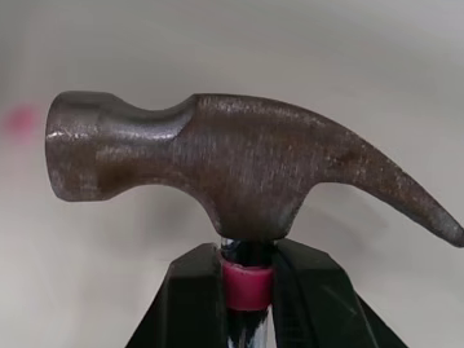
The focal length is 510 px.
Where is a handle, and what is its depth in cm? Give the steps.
Pixel: (248, 155)
Opposite edges: (47, 154), (411, 179)
Span in the image = sqrt((411 - 47)^2 + (179 - 154)^2) = 365 px
Actual span: about 6.3 cm
Depth = focal length * actual span / span in the image = 510 * 6.3 / 365 = 8.8 cm
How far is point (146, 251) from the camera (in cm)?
12.1
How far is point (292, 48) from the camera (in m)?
0.104
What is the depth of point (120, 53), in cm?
10.8
